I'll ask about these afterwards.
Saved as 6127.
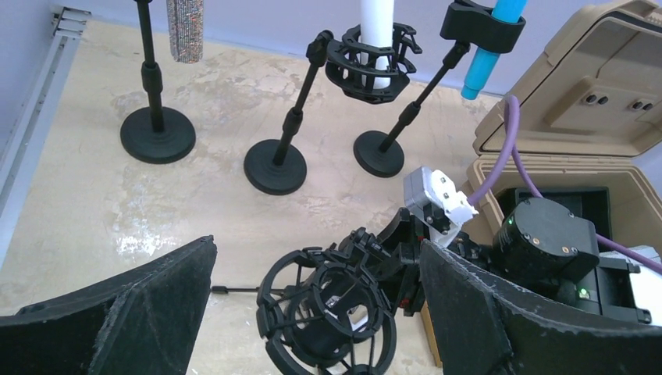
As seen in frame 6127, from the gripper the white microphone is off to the left.
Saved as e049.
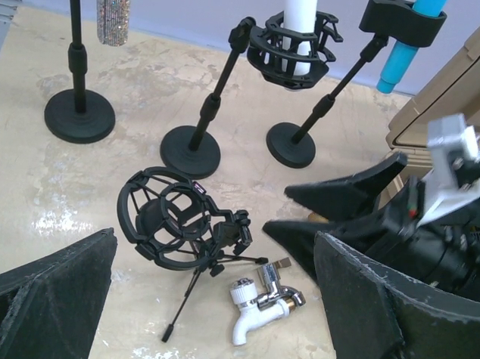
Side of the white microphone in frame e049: left.
